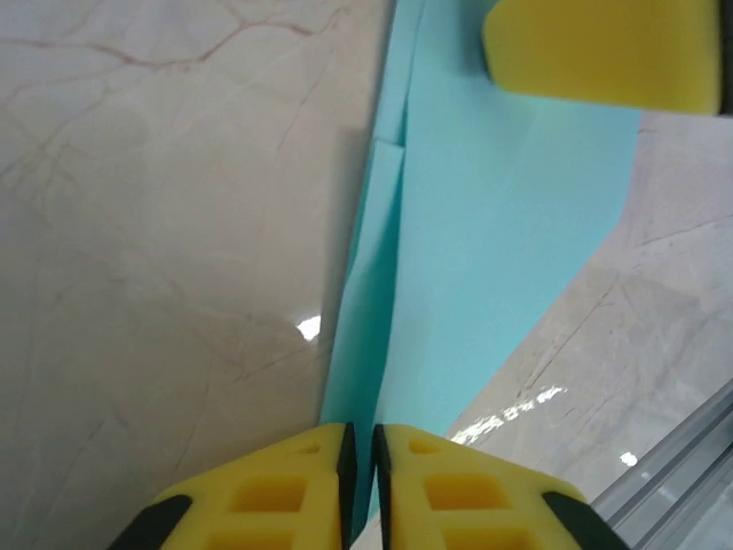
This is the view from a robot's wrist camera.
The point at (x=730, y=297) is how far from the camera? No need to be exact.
About 9 in.

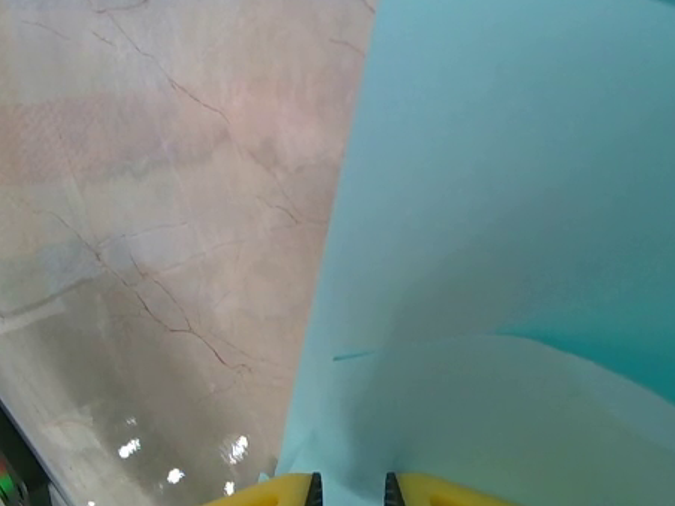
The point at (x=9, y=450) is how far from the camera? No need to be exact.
About 11 in.

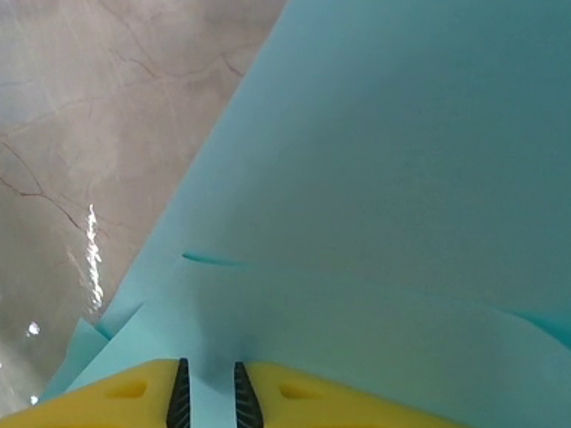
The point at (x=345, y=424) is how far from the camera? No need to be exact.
About 3 in.

